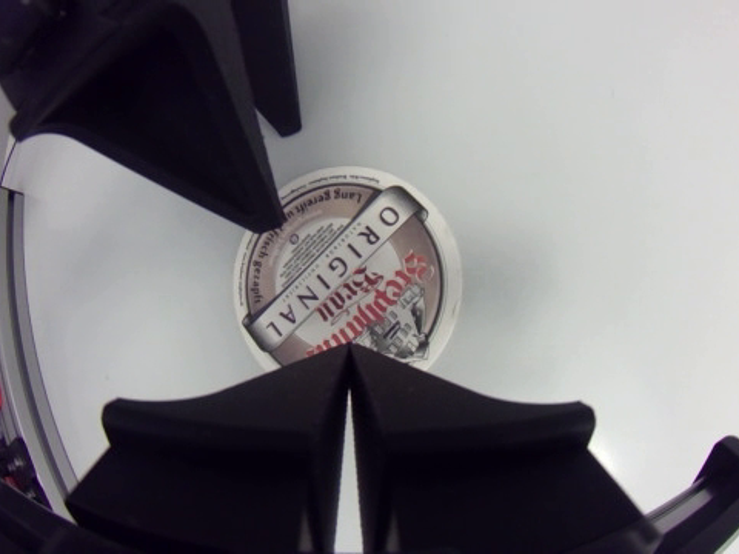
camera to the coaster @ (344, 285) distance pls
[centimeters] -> 14.3 centimeters.
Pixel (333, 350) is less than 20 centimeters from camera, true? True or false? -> True.
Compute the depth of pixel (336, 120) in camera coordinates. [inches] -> 6.1 inches.
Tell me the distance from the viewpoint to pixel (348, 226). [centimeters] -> 14.6 centimeters.
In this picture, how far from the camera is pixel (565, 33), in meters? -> 0.132 meters.
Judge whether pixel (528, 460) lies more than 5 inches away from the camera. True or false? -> False.
